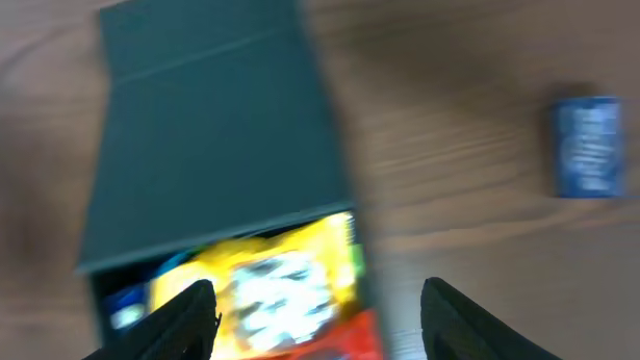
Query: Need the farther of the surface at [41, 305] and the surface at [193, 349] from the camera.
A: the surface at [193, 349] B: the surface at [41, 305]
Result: B
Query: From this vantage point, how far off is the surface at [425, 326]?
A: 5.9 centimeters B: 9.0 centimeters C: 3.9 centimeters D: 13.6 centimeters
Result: B
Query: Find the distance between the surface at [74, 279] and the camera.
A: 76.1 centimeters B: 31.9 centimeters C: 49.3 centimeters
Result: B
